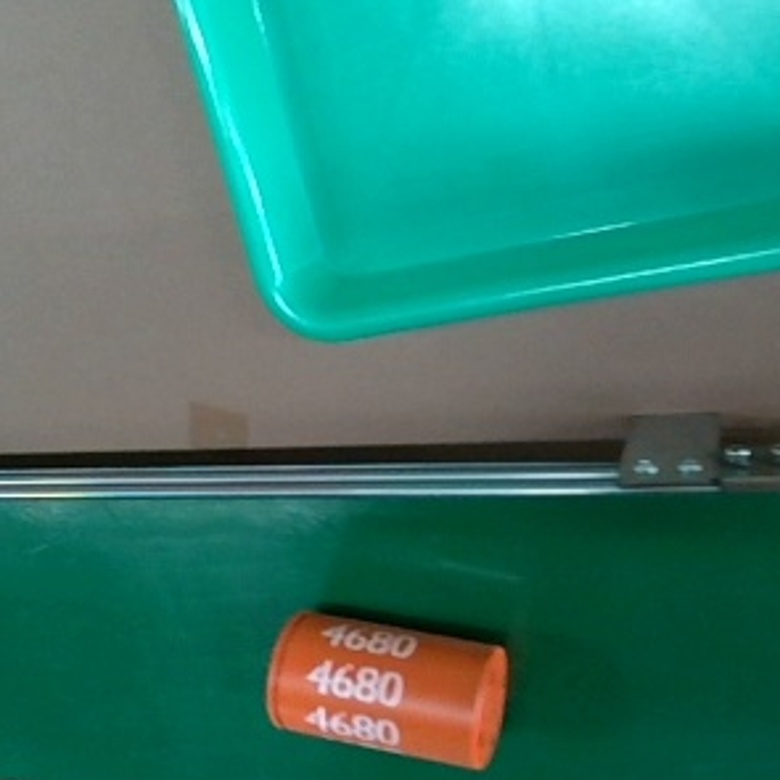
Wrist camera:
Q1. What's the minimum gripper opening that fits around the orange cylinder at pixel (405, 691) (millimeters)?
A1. Close to 44 mm.

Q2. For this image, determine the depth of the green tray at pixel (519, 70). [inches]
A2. I'd say 14.5 in.

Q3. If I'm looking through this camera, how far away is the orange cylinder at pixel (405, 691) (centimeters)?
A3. I'd estimate 37.3 cm.

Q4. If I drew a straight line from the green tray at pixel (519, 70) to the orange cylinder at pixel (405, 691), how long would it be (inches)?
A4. Approximately 9.0 in.

